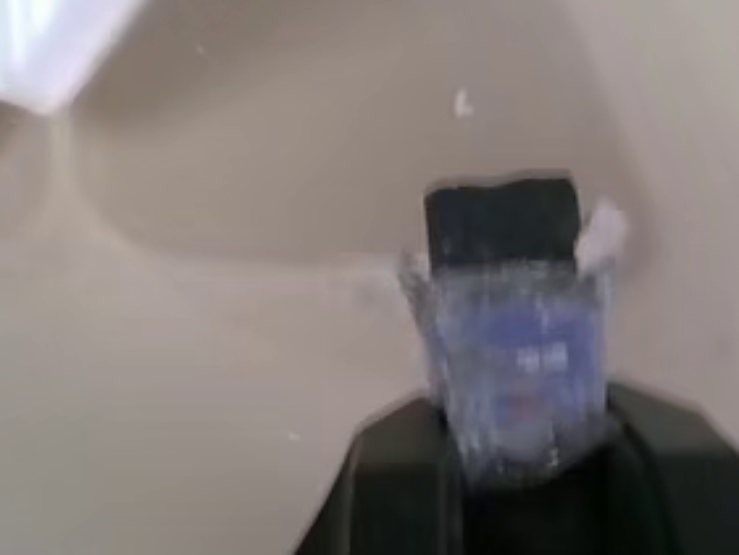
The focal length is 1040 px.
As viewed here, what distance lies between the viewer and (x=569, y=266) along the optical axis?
0.297 feet

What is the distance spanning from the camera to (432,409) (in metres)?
0.09

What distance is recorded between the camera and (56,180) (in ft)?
0.55

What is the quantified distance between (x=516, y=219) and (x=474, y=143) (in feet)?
0.29

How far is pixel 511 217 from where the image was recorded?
0.305 feet

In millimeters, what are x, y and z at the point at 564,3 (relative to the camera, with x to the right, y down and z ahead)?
(37, -52, 199)

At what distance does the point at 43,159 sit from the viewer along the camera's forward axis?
0.560 ft

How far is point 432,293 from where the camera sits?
3.43 inches

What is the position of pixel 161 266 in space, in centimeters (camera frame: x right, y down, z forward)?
(-3.1, -0.1, 16.0)

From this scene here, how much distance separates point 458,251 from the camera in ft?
0.30

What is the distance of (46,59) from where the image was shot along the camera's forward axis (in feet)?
0.46

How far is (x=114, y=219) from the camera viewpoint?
0.540 ft

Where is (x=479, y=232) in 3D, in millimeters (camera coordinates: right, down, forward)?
(10, -4, 92)
